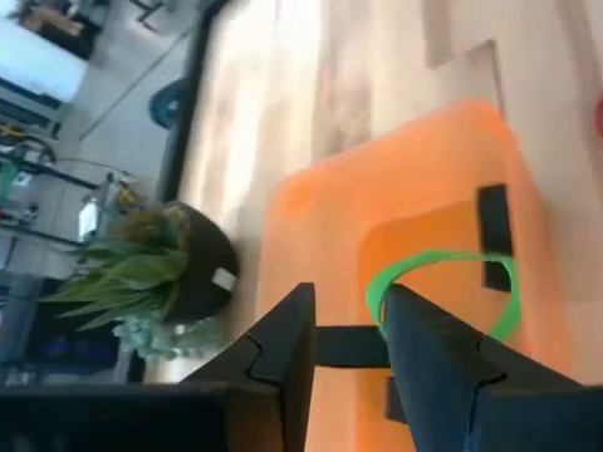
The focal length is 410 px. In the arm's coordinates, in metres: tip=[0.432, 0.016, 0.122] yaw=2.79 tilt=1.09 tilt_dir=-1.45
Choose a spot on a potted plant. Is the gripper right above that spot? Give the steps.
Potted plant: pixel (152, 284)
Where the gripper would land: (500, 371)
Error right in the image ≈ -0.182 m
Error up in the image ≈ 0.069 m
Image right, in the arm's axes = (cos(yaw), sin(yaw)) = (cos(2.79), sin(2.79)) = (-0.939, 0.344)
Image up, in the arm's axes = (-sin(yaw), cos(yaw)) = (-0.344, -0.939)
Move = error right × image right + error up × image up = -0.182 × (-0.939, 0.344) + 0.069 × (-0.344, -0.939) = (0.147, -0.127) m
Target = tip + move = (0.432, 0.016) + (0.147, -0.127) = (0.579, -0.111) m
Length of the move = √(0.147² + (-0.127)²) = 0.194 m
Lined up (within 0.02 m)? 0.194 ≥ 0.02, so no
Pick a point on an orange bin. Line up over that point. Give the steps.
Orange bin: pixel (378, 206)
Where the gripper would land: (500, 371)
Error right in the image ≈ -0.039 m
Error up in the image ≈ 0.093 m
Image right, in the arm's axes = (cos(yaw), sin(yaw)) = (cos(2.79), sin(2.79)) = (-0.939, 0.344)
Image up, in the arm's axes = (-sin(yaw), cos(yaw)) = (-0.344, -0.939)
Move = error right × image right + error up × image up = -0.039 × (-0.939, 0.344) + 0.093 × (-0.344, -0.939) = (0.005, -0.101) m
Target = tip + move = (0.432, 0.016) + (0.005, -0.101) = (0.437, -0.085) m
Length of the move = √(0.005² + (-0.101)²) = 0.101 m
Lined up before the move (within 0.02 m)? 0.101 ≥ 0.02, so no
